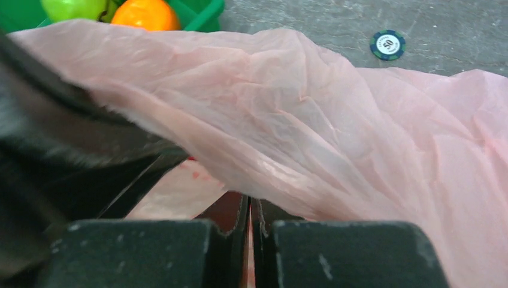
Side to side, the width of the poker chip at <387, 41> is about 1.6in.
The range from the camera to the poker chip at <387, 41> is 12.1in.
